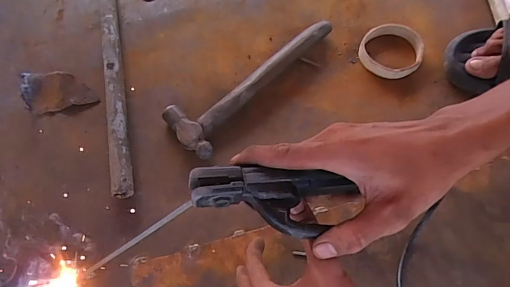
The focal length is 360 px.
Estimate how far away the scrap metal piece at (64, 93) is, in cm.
51.9
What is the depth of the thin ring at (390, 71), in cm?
53.7
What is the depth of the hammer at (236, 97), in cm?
51.7
